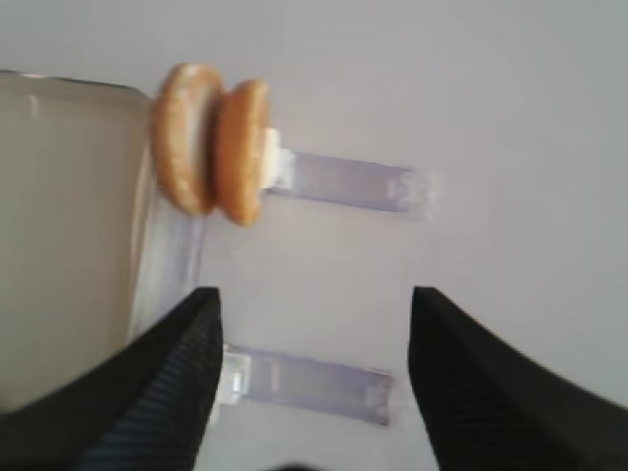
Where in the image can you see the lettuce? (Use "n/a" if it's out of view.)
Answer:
n/a
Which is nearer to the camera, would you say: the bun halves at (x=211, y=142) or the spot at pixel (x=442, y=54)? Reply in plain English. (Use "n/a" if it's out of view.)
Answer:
Of the bun halves at (x=211, y=142) and the spot at pixel (x=442, y=54), the one in front from the camera's view is the bun halves at (x=211, y=142).
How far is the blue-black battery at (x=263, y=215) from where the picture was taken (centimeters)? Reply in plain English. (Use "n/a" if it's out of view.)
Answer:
n/a
